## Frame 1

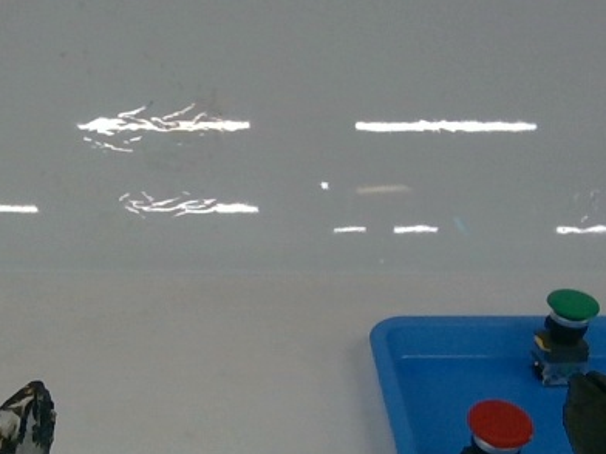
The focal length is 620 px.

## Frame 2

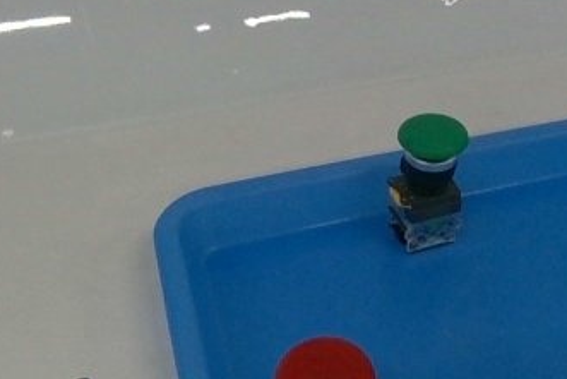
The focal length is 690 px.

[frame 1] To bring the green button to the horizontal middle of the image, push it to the left.
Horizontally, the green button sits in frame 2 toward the right.
